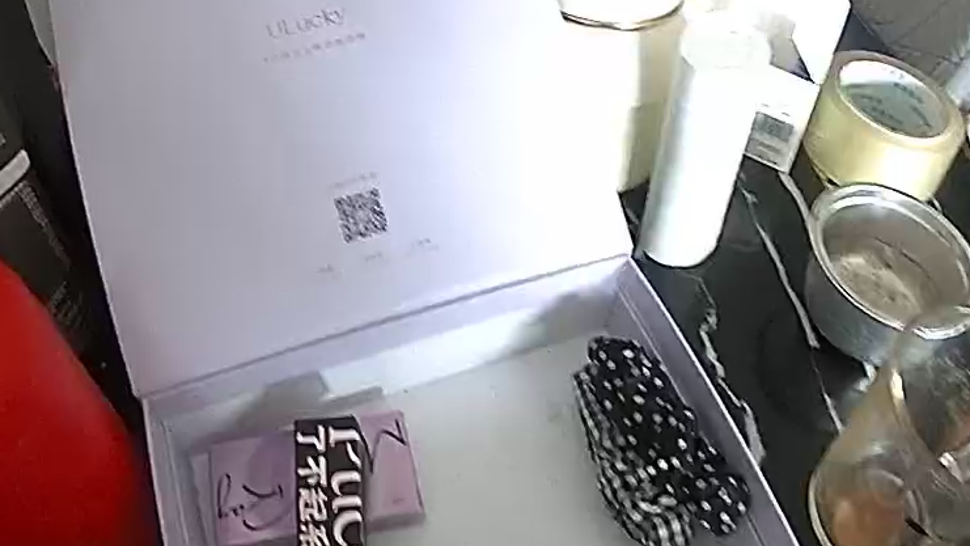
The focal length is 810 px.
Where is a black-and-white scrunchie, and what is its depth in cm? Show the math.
Position in the image: (665, 479)
Opposite edges: (598, 482), (691, 414)
Apparent span = √((691 - 598)² + (482 - 414)²) = 115 px
True span ≈ 4.8 cm
Distance from the camera = focal length × true span / apparent span = 810 × 4.8 / 115 = 33.8 cm
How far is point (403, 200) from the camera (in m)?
0.33
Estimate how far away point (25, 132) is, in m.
0.28
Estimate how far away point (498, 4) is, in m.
0.33
